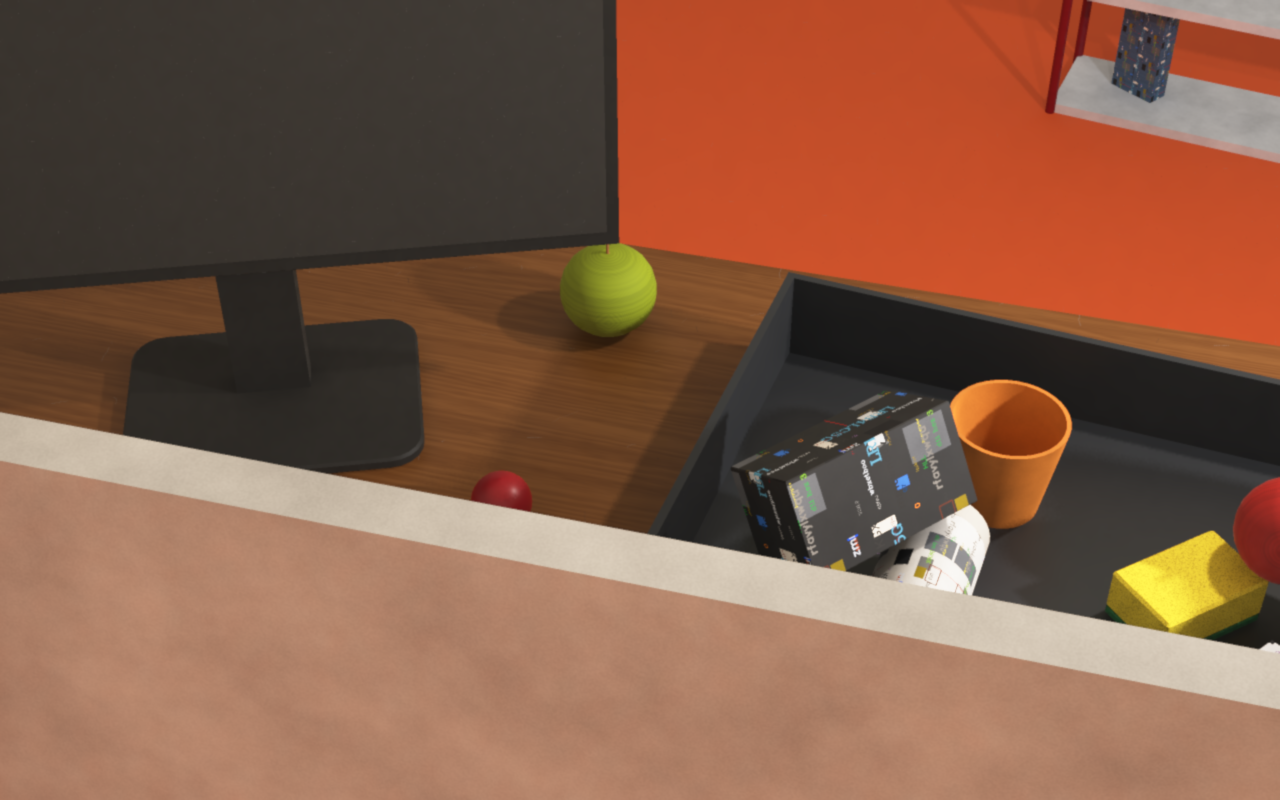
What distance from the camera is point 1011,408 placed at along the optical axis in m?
1.297

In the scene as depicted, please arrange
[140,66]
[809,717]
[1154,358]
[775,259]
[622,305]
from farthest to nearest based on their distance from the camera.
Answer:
[775,259] → [622,305] → [1154,358] → [140,66] → [809,717]

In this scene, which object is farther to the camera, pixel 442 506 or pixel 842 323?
pixel 842 323

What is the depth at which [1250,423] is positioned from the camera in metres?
1.320

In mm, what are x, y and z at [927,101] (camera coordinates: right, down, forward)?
(501, -520, 3208)

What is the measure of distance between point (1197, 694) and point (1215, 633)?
0.758 meters

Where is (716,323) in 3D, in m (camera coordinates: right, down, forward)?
(0.061, -0.061, 1.469)

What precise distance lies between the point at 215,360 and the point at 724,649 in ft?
3.183

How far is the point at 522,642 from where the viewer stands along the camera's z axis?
542 millimetres

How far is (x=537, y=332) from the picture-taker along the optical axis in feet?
4.793

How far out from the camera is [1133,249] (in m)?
2.869

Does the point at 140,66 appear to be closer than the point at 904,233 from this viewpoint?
Yes

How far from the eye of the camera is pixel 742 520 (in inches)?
50.87

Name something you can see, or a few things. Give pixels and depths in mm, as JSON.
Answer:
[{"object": "sponge", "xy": [1188, 590], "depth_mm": 1188}, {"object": "monitor", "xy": [294, 182], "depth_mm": 1265}]

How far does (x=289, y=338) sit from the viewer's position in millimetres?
1362

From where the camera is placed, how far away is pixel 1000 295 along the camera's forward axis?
9.118 ft

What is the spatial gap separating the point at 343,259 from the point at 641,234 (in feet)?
5.295

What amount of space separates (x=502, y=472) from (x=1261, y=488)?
503 millimetres
